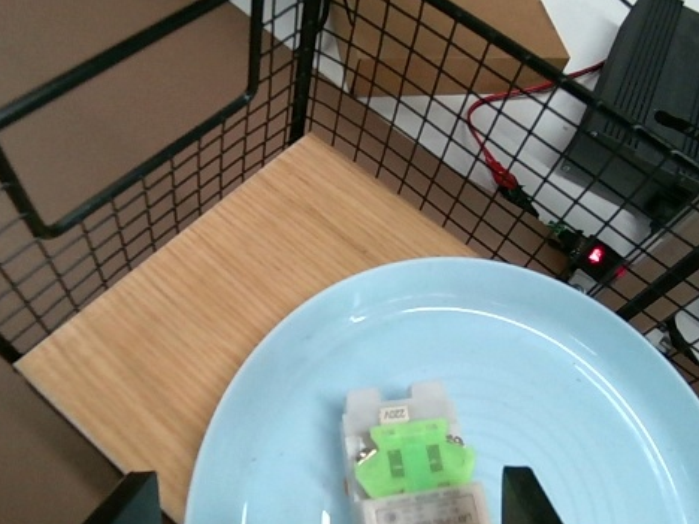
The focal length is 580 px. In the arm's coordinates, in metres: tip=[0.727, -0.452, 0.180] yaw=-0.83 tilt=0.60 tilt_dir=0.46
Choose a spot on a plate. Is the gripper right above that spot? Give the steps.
Plate: at (560, 391)
Where the gripper would land: (324, 492)
Error right in the picture ≈ 0.089 m
Error up in the picture ≈ 0.035 m
Picture right, in the arm's axes = (cos(yaw), sin(yaw)) = (cos(-0.83), sin(-0.83)) = (0.675, -0.738)
Picture up, in the arm's axes = (-sin(yaw), cos(yaw)) = (0.738, 0.675)
Move = error right × picture right + error up × picture up = 0.089 × (0.675, -0.738) + 0.035 × (0.738, 0.675) = (0.086, -0.042) m
New position = tip + move = (0.727, -0.452) + (0.086, -0.042) = (0.813, -0.494) m
Length of the move = √(0.086² + (-0.042)²) = 0.096 m
Lined up (within 0.02 m)? 0.096 ≥ 0.02, so no
